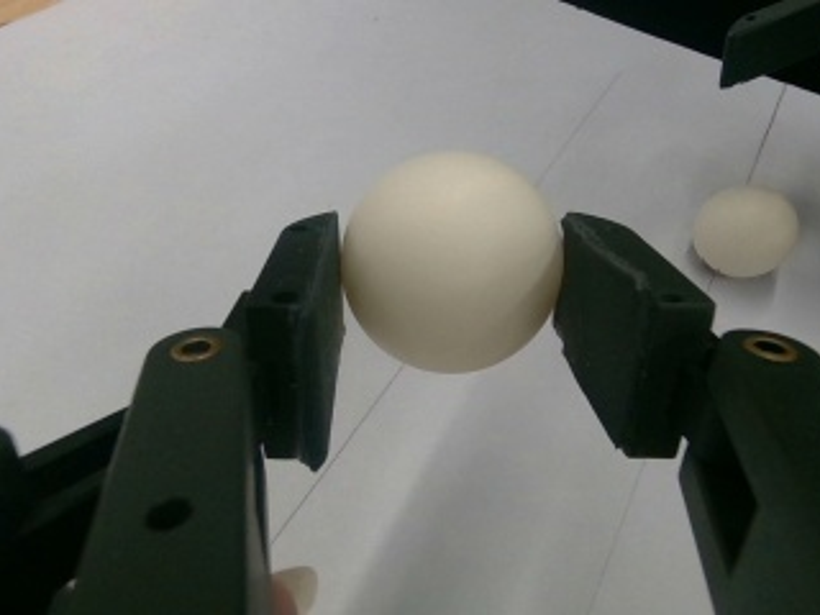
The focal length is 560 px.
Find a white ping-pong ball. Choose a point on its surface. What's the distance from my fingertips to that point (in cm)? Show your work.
Where the fingertips would meet: at (439, 283), depth ≈ 10.8 cm
White ping-pong ball: at (449, 262), depth ≈ 8.7 cm
Ahead = object depth − fingertip depth = 8.7 − 10.8 = -2.1 cm
Right of the fingertips ≈ 0.1 cm
Down from the fingertips ≈ -0.2 cm
Distance = √(ahead² + right² + down²) = √((-2.1)² + 0.1² + (-0.2)²) = 2.1 cm
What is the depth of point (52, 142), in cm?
25.9
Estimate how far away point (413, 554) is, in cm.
16.9
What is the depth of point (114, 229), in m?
0.232
